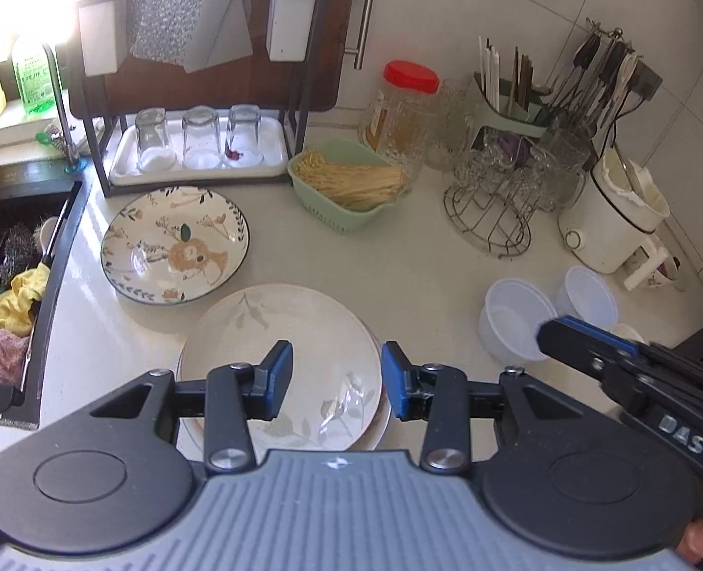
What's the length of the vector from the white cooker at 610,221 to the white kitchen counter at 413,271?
About 36.4 cm, straight-line.

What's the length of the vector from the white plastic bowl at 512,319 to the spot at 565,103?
About 50.6 cm, straight-line.

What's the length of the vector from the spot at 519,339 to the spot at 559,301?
About 10.6 cm, straight-line.

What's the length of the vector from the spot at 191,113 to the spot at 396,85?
About 30.4 cm, straight-line.

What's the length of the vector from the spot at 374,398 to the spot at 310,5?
About 41.4 cm, straight-line.

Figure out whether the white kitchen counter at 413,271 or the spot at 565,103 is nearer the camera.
The nearer one is the white kitchen counter at 413,271.

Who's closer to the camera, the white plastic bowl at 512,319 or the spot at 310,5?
Pretty sure it's the spot at 310,5.

